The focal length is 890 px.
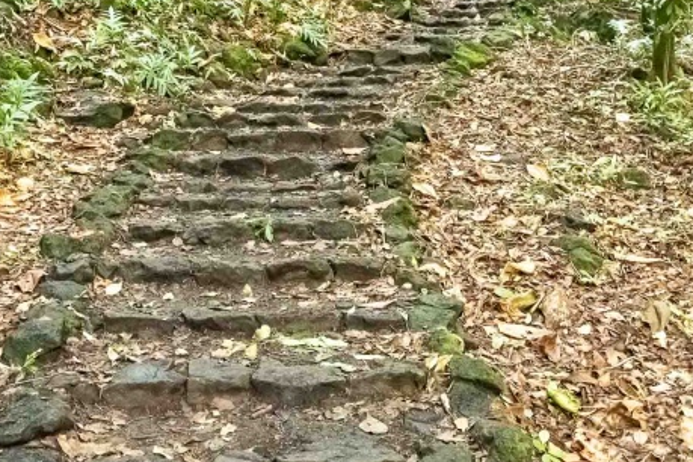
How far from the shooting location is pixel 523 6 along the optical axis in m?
10.2

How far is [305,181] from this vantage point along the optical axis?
588 cm

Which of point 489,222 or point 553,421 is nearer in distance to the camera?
point 553,421

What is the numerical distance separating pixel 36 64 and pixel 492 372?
4703 millimetres

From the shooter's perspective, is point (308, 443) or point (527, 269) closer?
point (308, 443)

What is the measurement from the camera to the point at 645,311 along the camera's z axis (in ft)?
14.5

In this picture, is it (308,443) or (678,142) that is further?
(678,142)

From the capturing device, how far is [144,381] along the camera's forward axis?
3868 millimetres

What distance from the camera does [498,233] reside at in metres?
5.16

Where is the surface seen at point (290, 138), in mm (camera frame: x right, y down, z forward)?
(-413, -694, 6564)

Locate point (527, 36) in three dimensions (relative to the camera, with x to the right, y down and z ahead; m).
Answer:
(1.94, -2.08, 9.42)

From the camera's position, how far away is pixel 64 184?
225 inches

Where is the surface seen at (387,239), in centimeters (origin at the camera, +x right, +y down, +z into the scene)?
(23, 4, 505)

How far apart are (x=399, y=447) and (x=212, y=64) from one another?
510cm

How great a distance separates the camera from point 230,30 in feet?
28.2

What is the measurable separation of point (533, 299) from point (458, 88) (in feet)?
11.6

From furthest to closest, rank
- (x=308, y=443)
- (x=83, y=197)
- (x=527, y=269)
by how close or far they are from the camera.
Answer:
1. (x=83, y=197)
2. (x=527, y=269)
3. (x=308, y=443)

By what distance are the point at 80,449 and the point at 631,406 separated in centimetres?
224

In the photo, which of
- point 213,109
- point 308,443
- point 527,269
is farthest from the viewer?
point 213,109

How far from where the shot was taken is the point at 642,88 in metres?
7.19

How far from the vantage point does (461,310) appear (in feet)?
14.2

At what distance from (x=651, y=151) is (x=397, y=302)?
9.13 ft

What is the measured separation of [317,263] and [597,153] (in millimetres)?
2527
